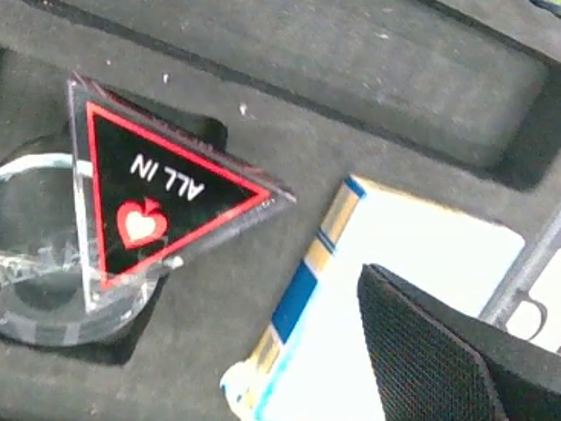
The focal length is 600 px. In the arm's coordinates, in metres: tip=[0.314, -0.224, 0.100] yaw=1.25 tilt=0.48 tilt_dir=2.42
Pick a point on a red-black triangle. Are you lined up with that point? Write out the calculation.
Red-black triangle: at (162, 196)
Going straight down, the gripper lands at: (162, 228)
Offset right in the picture ≈ 0.001 m
Offset up in the picture ≈ 0.010 m
Picture right, in the arm's axes = (cos(yaw), sin(yaw)) = (cos(1.25), sin(1.25)) = (0.315, 0.949)
Picture up, in the arm's axes = (-sin(yaw), cos(yaw)) = (-0.949, 0.315)
Move = offset right * picture right + offset up * picture up = 0.001 * (0.315, 0.949) + 0.010 * (-0.949, 0.315) = (-0.009, 0.004) m
Goal = tip + move = (0.314, -0.224) + (-0.009, 0.004) = (0.305, -0.220) m
Length of the move = sqrt((-0.009)^2 + 0.004^2) = 0.010 m
Lined up (within 0.02 m)? 0.010 < 0.02, so yes
